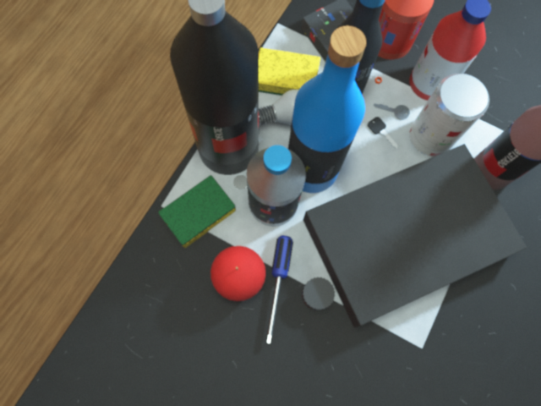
For this image, is the box @ (411,234) less than 140 cm away from the camera? Write 1 for yes and 0 for no.
1
which one is more distant the point at (390,298) or the key @ (396,111)
Tell me briefly.
The key @ (396,111) is farther.
i need the depth for the bottle @ (275,185)
Tell me briefly.
Its depth is about 55.0 cm.
How far away does the point at (78,208) sit from the point where this was shot? Tell me briefly.
Depth: 130.9 cm.
Estimate the camera's range to the sponge @ (285,70). Tell me briefly.
Approximately 71.4 cm.
